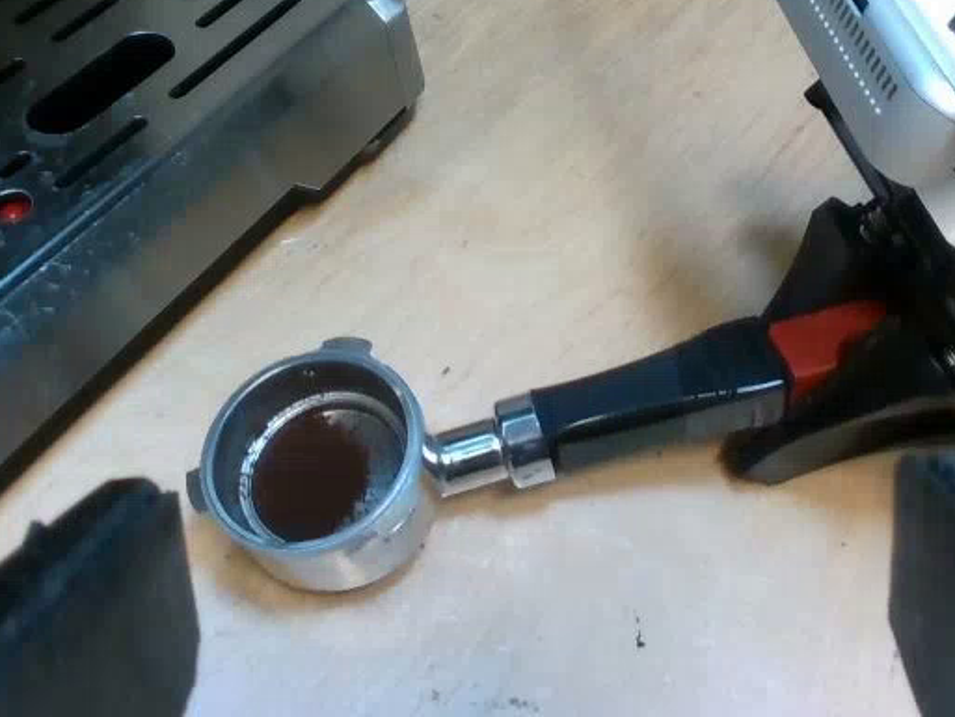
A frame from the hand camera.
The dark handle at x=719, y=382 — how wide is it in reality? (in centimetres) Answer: 2.5
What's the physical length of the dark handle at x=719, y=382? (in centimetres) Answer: 7.0
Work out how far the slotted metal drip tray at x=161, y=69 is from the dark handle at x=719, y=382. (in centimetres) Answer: 20.0
